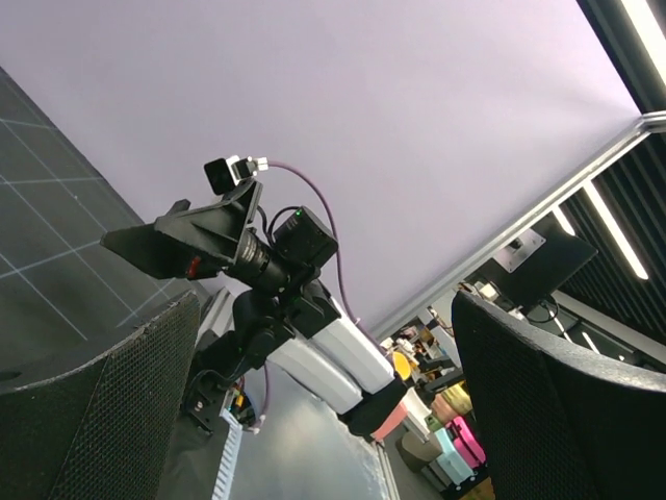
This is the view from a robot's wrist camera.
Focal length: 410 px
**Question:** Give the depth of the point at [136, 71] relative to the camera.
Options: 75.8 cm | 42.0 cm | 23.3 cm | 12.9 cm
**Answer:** 75.8 cm

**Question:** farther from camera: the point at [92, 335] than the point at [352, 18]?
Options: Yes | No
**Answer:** No

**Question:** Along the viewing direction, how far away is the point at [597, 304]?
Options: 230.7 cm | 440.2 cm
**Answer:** 440.2 cm

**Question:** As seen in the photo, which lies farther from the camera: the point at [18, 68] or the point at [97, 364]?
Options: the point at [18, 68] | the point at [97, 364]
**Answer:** the point at [18, 68]

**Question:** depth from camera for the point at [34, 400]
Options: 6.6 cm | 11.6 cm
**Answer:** 6.6 cm

